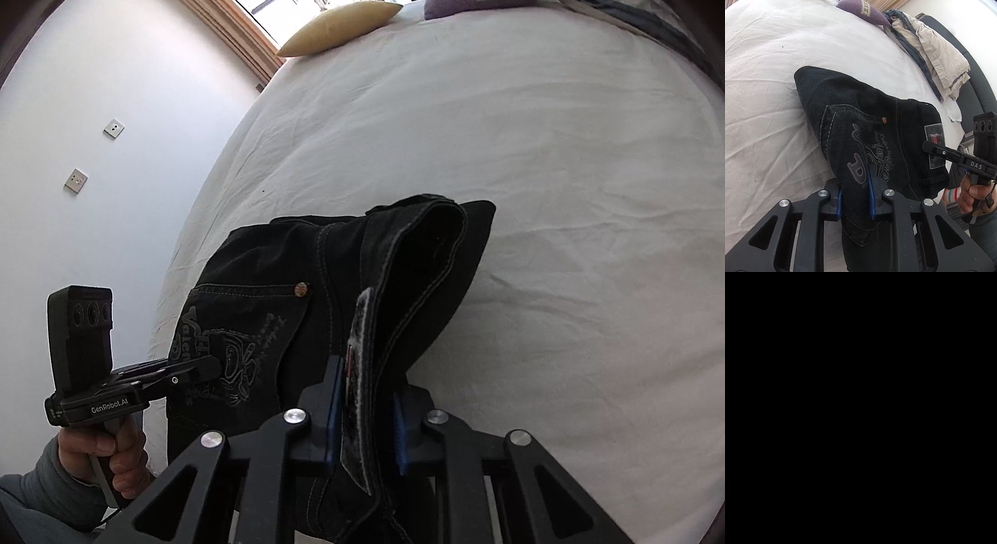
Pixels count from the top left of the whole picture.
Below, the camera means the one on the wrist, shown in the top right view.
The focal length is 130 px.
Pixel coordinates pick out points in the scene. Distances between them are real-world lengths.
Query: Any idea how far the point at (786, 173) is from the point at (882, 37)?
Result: 91.5 cm
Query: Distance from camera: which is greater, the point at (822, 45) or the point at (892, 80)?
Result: The point at (892, 80)
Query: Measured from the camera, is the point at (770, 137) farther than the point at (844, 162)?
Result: Yes
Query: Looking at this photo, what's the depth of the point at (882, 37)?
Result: 66.8 cm
